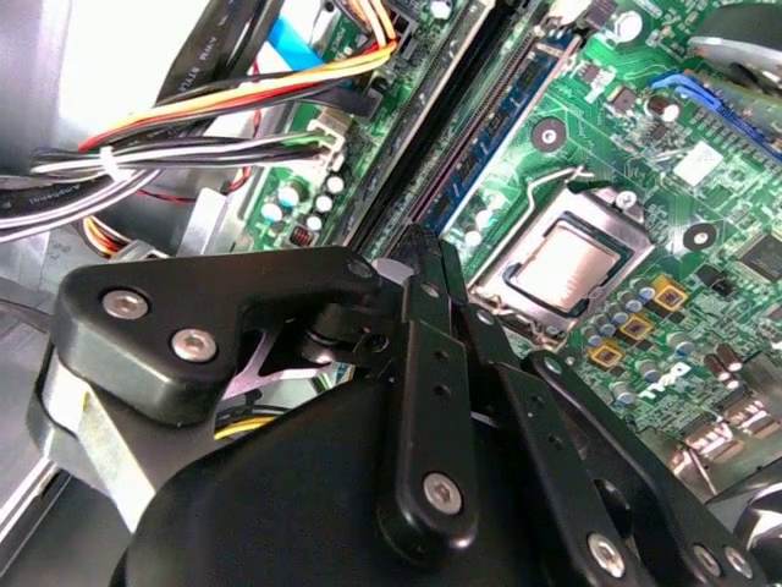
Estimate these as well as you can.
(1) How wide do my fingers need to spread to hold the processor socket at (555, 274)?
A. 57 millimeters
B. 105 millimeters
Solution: A
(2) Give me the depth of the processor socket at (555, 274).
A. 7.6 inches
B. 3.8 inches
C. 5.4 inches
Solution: A
